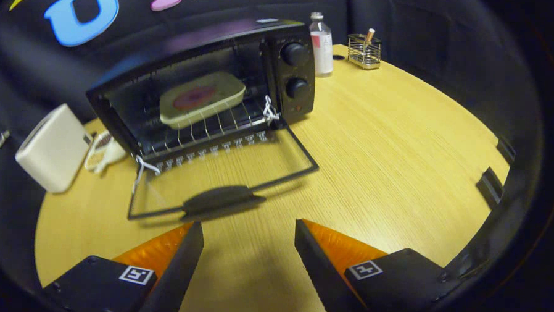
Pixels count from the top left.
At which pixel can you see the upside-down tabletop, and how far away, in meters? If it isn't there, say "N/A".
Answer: N/A
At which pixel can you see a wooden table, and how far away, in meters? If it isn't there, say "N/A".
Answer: x=387, y=160, 0.285m
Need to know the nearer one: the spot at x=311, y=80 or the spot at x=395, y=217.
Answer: the spot at x=395, y=217
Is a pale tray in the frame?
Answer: yes
